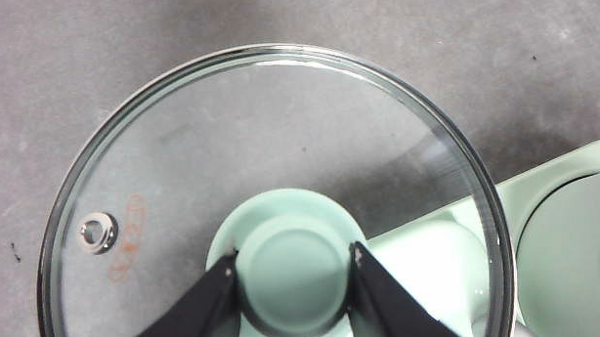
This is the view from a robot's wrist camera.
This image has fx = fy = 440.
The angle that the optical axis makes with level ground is 79°.
